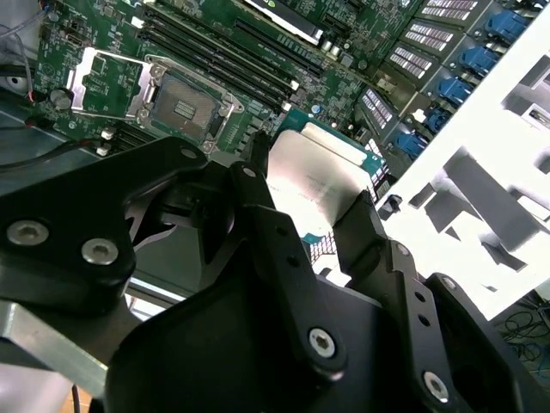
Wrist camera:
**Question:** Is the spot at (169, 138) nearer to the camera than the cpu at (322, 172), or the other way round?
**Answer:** spot at (169, 138)

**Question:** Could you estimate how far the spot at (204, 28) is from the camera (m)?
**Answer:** 0.289

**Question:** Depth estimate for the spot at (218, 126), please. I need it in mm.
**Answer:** 340

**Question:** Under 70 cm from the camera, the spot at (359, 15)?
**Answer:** Yes.

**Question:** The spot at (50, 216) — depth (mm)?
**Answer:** 68

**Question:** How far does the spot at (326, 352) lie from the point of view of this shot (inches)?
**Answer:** 2.5

